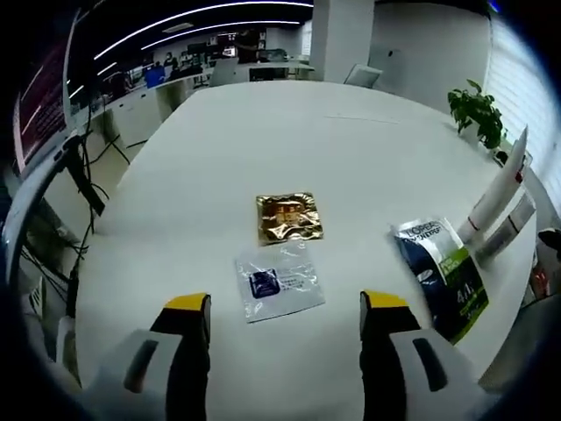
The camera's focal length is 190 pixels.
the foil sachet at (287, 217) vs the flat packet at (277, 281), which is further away Between the flat packet at (277, 281) and the foil sachet at (287, 217), the one that lies farther from the camera is the foil sachet.
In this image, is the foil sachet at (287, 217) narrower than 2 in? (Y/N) N
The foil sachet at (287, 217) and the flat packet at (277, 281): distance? Between the foil sachet at (287, 217) and the flat packet at (277, 281), the distance is 2.8 in.
